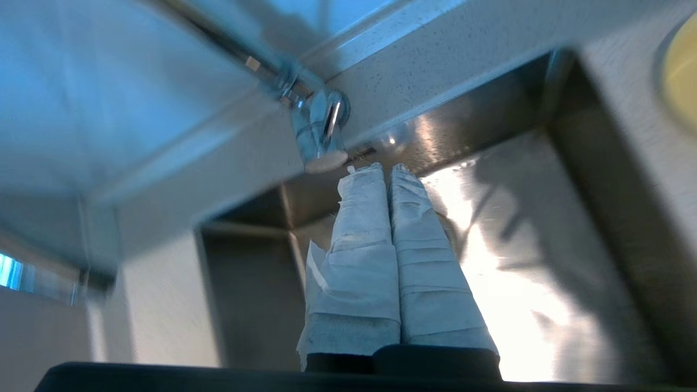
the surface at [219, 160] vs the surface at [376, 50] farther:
The surface at [219, 160].
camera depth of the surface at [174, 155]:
54.8 cm.
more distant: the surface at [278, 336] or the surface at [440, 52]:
The surface at [278, 336].
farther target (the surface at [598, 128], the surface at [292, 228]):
The surface at [292, 228].
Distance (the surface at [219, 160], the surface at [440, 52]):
34.8 cm.
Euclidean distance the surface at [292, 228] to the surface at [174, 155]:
23.9 cm.
